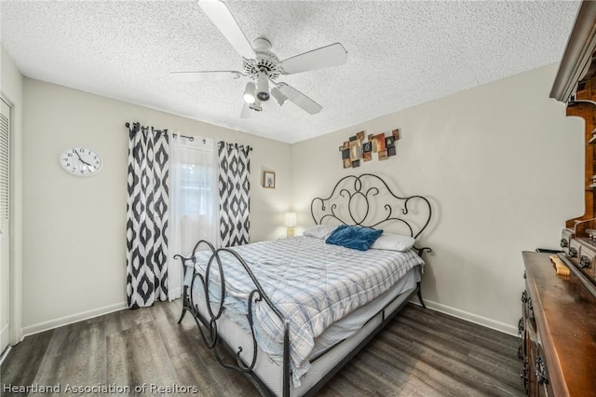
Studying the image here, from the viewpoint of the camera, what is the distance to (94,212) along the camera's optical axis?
101 inches

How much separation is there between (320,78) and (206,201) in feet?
7.49

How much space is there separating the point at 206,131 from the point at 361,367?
3.42 m

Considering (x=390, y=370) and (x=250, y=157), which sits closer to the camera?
(x=390, y=370)

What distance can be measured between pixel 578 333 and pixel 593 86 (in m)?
1.30

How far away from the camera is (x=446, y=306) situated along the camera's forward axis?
2.62 m

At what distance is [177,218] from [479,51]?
3631 mm

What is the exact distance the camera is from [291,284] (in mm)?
1571

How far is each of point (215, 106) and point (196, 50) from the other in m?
1.07

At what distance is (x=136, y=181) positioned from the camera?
278cm

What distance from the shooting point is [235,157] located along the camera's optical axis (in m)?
3.69

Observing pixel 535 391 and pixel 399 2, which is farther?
pixel 399 2

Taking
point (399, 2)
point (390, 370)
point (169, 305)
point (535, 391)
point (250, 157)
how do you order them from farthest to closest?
point (250, 157), point (169, 305), point (390, 370), point (399, 2), point (535, 391)

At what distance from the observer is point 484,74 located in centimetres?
220

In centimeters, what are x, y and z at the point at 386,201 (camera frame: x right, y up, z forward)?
(122, -4, 315)

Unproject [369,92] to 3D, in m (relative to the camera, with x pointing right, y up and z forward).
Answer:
(0.80, 1.18, 2.57)

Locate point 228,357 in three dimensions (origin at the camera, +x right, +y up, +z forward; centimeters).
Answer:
(-56, -128, 186)

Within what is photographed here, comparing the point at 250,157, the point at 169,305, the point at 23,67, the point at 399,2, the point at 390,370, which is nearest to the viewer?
the point at 399,2

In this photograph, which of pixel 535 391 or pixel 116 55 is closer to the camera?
pixel 535 391

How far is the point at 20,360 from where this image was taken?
1.83m

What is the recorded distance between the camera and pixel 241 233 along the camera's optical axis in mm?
3758

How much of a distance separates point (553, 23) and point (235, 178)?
359cm

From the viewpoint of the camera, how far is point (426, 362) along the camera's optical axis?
1810 mm
